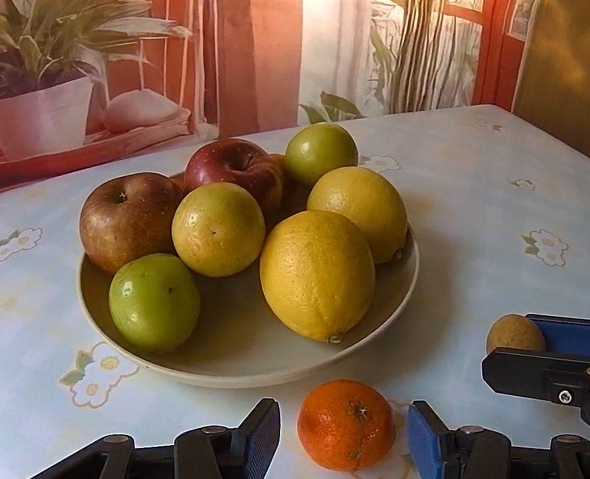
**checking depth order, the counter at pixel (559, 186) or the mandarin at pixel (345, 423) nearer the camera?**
mandarin

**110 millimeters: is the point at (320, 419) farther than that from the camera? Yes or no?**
yes

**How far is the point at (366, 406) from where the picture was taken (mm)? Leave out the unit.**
161

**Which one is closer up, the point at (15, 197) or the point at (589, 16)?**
point at (15, 197)

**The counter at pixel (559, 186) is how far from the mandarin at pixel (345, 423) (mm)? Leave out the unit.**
344

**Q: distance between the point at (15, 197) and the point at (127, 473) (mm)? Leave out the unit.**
379

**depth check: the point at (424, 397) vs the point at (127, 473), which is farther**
point at (424, 397)

